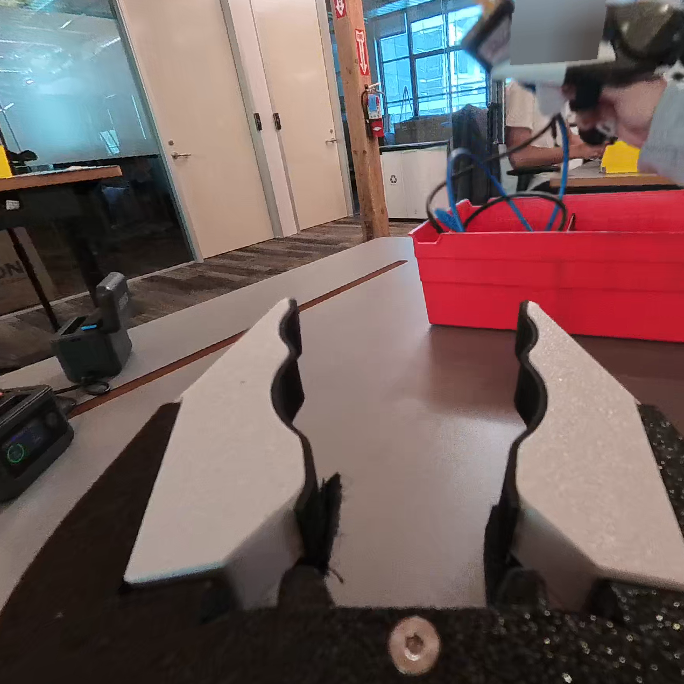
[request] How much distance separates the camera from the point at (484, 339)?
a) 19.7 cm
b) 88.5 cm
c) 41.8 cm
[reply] c
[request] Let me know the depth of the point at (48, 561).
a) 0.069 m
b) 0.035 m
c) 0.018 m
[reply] a
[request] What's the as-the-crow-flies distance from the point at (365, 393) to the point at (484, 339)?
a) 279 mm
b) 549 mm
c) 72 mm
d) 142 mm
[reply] d
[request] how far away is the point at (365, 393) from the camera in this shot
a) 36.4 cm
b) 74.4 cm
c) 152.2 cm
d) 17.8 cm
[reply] a
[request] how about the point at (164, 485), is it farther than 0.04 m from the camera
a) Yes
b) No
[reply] a
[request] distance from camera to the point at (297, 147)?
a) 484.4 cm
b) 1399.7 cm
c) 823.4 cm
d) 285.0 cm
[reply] a
